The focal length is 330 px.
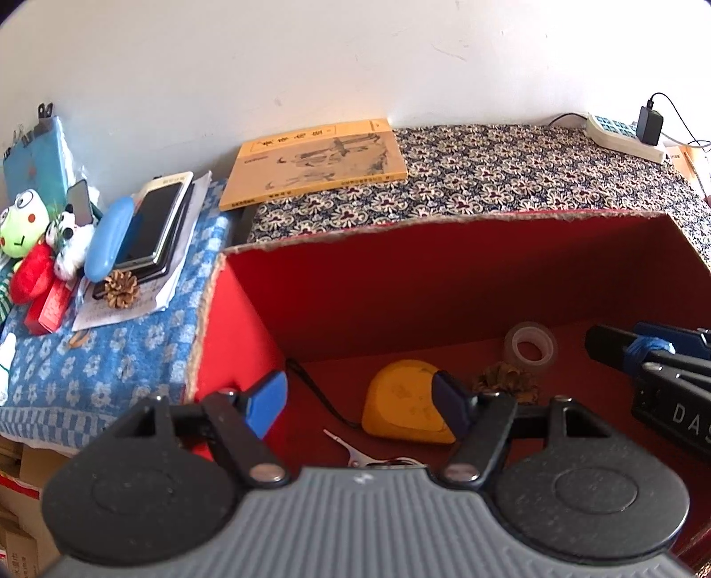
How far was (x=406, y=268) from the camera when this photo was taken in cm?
18.0

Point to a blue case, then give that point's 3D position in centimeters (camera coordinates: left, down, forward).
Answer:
[109,238], at (36.1, -8.0, 35.5)

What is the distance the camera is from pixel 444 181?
1.298 feet

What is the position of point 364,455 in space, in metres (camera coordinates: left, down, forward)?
(0.001, 0.104, 0.199)

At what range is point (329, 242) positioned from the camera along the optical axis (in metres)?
0.162

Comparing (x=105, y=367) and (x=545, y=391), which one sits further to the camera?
(x=105, y=367)

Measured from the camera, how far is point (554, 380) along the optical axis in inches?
8.74

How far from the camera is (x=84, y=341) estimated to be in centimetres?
31.6

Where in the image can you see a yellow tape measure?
[406, 402]

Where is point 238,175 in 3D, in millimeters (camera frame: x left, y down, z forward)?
(189, -178, 441)

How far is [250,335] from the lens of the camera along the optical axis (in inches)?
7.27

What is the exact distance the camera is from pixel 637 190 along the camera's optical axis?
1.186 ft

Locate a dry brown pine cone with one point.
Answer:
(506, 380)

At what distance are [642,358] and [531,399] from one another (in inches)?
3.58

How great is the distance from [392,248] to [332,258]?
1.23 inches

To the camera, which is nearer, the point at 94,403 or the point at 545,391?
the point at 545,391

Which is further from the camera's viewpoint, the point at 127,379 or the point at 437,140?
the point at 437,140

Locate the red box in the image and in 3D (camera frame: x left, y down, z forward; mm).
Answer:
[337, 307], at (18, 7, 203)

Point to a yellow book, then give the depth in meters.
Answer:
[318,162], 0.430 meters

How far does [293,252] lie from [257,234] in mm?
232

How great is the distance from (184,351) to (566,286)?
0.340 m

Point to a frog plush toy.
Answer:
(21, 231)

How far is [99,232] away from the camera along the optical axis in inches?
14.07
